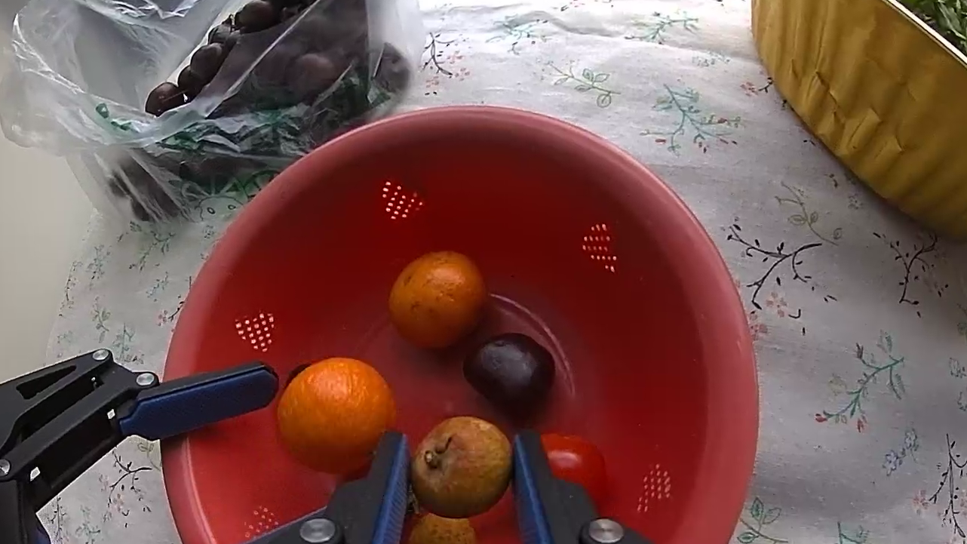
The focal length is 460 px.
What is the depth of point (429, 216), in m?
0.179
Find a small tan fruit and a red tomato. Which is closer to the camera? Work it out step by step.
Small tan fruit: pixel (462, 462), depth ≈ 11.1 cm
Red tomato: pixel (575, 459), depth ≈ 13.3 cm
Comparison: 11.1 < 13.3
Closer to the camera: small tan fruit
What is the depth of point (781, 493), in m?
0.130
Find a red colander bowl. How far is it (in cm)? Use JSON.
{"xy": [597, 262], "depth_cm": 15.3}
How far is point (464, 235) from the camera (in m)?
0.179
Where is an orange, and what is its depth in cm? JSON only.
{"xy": [336, 408], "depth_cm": 13.9}
